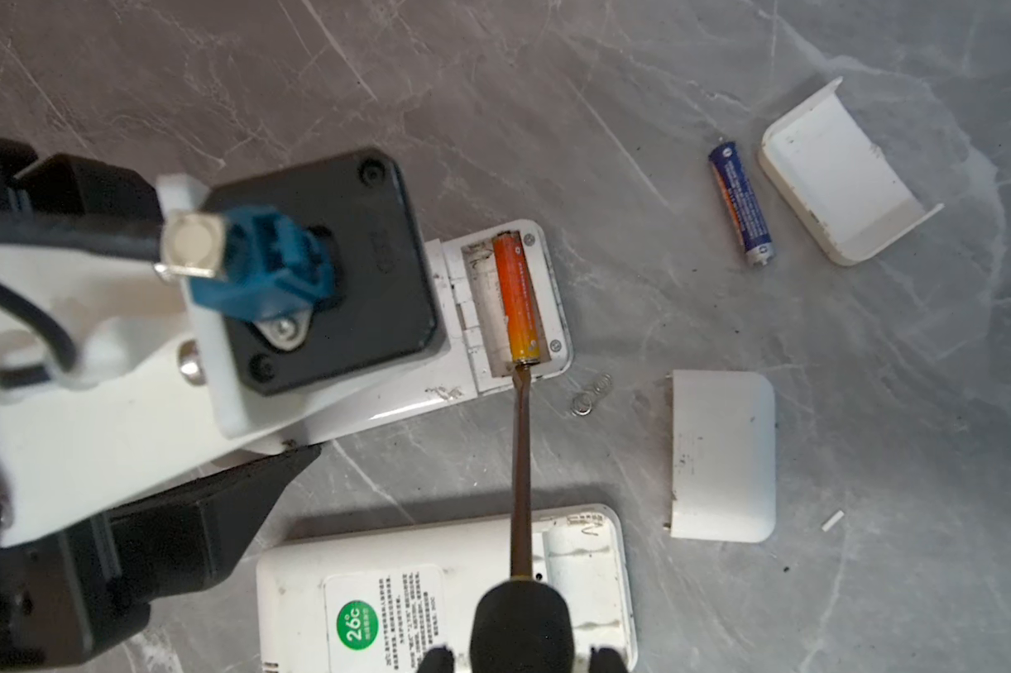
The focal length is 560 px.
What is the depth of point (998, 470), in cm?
18.6
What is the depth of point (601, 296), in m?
0.209
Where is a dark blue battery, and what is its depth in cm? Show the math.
Location: (735, 189)
Endpoints: (718, 146), (764, 262)
Span in the image = √((764 - 718)² + (262 - 146)²) = 125 px
True span ≈ 4.3 cm
Distance from the camera = focal length × true span / span in the image = 560 × 4.3 / 125 = 19.3 cm
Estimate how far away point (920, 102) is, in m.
0.203
